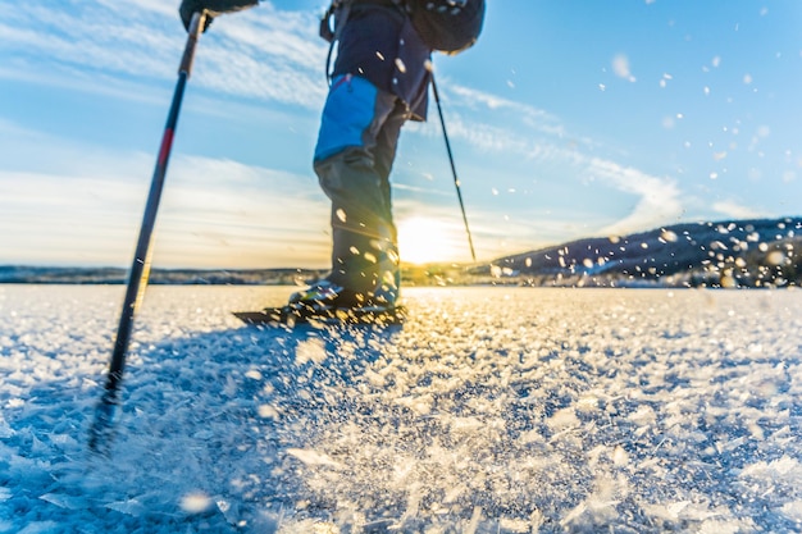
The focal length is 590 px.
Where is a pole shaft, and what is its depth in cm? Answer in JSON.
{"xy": [150, 220], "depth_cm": 137.5}
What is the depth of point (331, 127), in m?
2.29
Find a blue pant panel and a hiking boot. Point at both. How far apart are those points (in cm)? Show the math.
Blue pant panel: pixel (346, 115), depth: about 227.6 cm
Hiking boot: pixel (327, 297), depth: about 228.9 cm
Difference in the image plane: about 70.5 cm
Depth difference = 228.9 - 227.6 = 1.3 cm
Distance = sqrt(difference in the image plane^2 + depth difference^2) = sqrt(70.5^2 + 1.3^2) = 70.5 cm
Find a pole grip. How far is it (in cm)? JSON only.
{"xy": [192, 41], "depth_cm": 159.9}
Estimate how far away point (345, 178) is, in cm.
229.3
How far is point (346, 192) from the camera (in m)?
2.32
